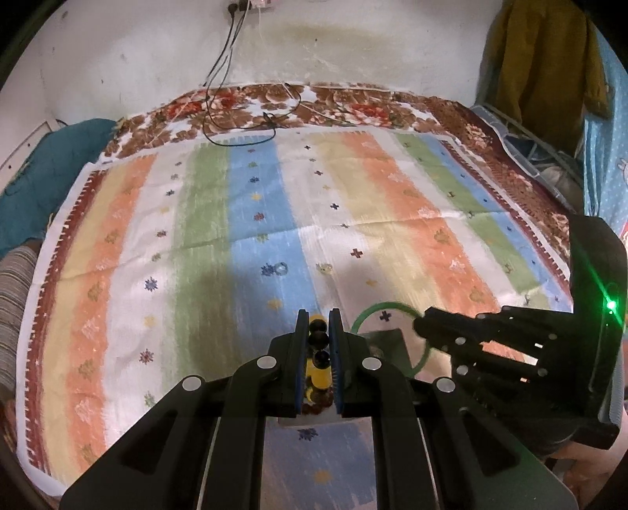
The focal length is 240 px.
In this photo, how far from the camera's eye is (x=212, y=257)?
357 millimetres

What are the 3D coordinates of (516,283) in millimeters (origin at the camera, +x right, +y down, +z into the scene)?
(418, 52, 381)

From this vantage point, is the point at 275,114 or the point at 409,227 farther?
the point at 275,114

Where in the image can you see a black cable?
(269,119)

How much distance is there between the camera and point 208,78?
2.147ft

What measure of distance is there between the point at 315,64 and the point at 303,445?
43.53 inches

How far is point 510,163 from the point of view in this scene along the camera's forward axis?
77.1cm

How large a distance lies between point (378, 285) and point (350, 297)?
0.05m

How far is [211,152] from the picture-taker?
544 mm

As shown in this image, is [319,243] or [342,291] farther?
[319,243]

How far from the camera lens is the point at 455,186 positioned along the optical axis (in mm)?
574

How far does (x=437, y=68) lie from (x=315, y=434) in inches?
53.95

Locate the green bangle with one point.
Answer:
(386, 305)

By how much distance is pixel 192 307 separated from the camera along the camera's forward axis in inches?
11.84

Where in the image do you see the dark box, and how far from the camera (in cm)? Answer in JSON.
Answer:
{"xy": [387, 347], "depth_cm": 24.1}

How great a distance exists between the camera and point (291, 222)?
1.362ft

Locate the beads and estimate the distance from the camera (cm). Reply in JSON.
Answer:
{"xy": [319, 339], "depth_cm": 11.1}

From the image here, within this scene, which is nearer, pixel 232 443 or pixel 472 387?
pixel 232 443

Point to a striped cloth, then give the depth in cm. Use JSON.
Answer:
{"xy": [275, 204], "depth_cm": 44.3}

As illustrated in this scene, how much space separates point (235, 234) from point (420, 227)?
0.34 metres

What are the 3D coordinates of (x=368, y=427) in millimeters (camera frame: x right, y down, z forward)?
(59, 196, 228)

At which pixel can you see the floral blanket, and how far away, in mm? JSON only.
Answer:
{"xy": [345, 106], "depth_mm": 751}

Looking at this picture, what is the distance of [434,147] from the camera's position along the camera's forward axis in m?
0.70
